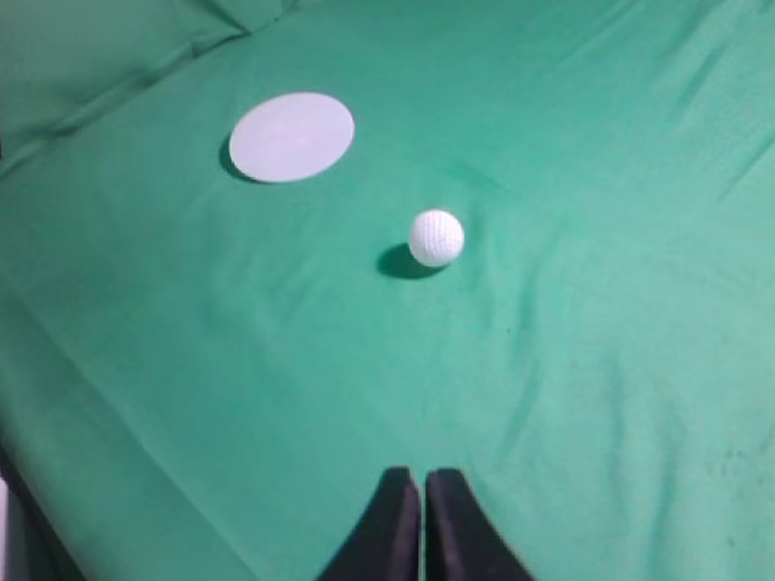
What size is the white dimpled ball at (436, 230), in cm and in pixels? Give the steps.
Real span ≈ 4.0 cm
Edge pixels: (436, 209), (436, 266)
Span in the image = 266 − 209 = 57 px
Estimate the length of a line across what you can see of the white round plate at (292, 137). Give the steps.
Real span ≈ 12.1 cm
Edge pixels: (231, 152), (352, 122)
Span in the image = √((352 − 231)² + (152 − 122)²) = 125 px
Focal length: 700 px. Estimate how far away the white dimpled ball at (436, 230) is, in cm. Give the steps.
Depth = focal length × real span / span in the image = 700 × 4.0 / 57 = 49.1 cm
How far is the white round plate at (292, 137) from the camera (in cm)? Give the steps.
Depth = focal length × real span / span in the image = 700 × 12.1 / 125 = 67.8 cm
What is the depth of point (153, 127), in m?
0.762
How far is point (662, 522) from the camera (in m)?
0.350
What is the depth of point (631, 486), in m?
0.365
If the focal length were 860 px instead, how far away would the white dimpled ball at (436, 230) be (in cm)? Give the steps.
Depth = focal length × real span / span in the image = 860 × 4.0 / 57 = 60.4 cm
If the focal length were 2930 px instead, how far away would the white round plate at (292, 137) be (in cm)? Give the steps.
Depth = focal length × real span / span in the image = 2930 × 12.1 / 125 = 283.6 cm
